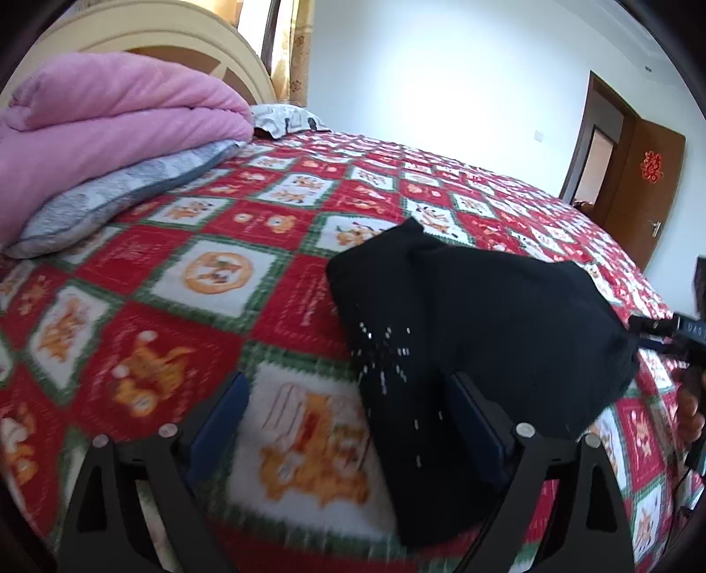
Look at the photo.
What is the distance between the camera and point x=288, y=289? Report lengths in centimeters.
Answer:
about 17.5 cm
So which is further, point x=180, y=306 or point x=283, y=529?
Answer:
point x=180, y=306
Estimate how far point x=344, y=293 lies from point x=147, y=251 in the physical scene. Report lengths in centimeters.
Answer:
about 18.0 cm
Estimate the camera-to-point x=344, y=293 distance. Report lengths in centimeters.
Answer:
about 13.9 cm
